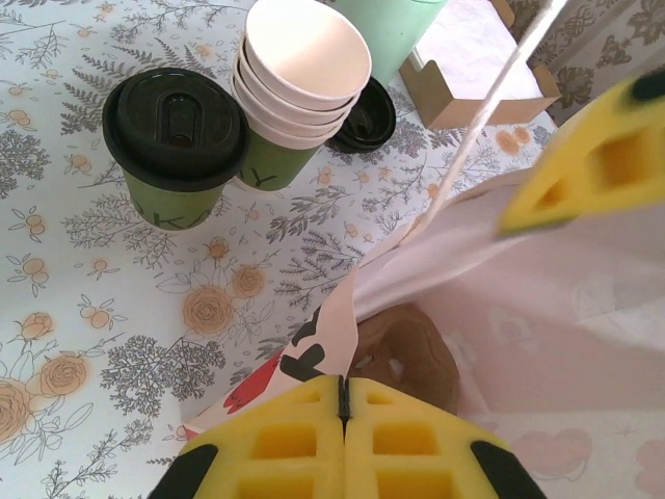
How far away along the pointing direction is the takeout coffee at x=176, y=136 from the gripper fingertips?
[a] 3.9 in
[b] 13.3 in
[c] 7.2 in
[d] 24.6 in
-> c
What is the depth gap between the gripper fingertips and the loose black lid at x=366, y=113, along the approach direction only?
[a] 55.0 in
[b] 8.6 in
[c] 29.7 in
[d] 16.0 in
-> d
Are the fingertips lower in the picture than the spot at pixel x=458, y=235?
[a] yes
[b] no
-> a
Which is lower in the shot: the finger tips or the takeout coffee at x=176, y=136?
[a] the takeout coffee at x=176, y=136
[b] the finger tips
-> b
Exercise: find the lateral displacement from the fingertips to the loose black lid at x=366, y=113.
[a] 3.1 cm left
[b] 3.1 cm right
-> b
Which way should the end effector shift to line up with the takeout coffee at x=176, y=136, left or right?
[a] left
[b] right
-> a
